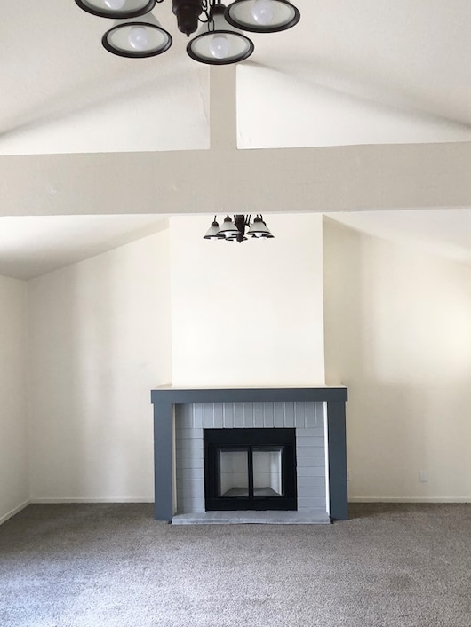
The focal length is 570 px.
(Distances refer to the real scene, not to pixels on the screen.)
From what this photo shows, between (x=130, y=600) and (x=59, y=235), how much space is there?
2.80m

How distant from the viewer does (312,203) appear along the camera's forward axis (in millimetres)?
2902

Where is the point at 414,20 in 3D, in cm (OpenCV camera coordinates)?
(73, -119, 235)

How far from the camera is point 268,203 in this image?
9.49ft

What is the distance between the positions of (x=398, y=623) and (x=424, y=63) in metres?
3.07

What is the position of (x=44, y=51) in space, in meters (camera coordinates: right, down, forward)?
(-0.84, -1.16, 2.52)

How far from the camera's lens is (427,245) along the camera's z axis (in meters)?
5.50

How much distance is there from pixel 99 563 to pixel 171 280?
8.66 ft

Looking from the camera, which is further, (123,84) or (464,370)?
(464,370)

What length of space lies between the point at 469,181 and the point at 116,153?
179 cm

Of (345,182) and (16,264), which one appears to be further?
(16,264)

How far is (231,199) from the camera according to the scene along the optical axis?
2.90 m

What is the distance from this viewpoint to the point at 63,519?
543 centimetres

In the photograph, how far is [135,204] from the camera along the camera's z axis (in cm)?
292

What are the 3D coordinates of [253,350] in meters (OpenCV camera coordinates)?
(0.18, 0.36, 5.58)

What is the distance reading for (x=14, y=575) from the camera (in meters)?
4.10

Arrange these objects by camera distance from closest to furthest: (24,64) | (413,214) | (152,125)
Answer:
(24,64) < (152,125) < (413,214)

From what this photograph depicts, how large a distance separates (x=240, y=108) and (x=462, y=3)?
5.56 ft

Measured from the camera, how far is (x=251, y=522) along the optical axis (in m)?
5.18

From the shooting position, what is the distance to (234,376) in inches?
219

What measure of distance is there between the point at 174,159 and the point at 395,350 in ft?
12.4

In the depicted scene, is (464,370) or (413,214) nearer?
(413,214)

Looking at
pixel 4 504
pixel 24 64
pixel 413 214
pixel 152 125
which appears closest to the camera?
pixel 24 64
